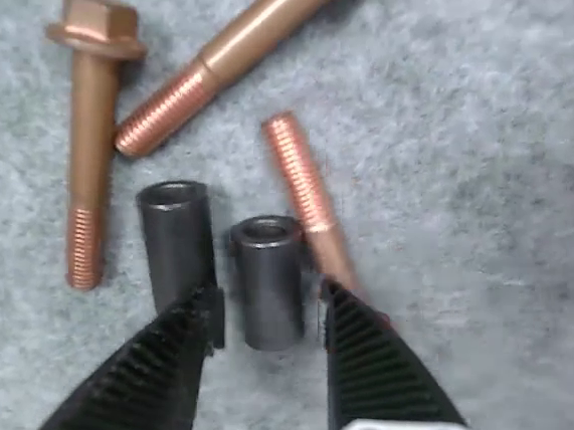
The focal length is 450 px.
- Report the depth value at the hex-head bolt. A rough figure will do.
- 11 centimeters.
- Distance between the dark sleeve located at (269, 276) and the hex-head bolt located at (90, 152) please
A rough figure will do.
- 5 centimeters.
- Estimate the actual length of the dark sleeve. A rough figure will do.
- 4 centimeters.
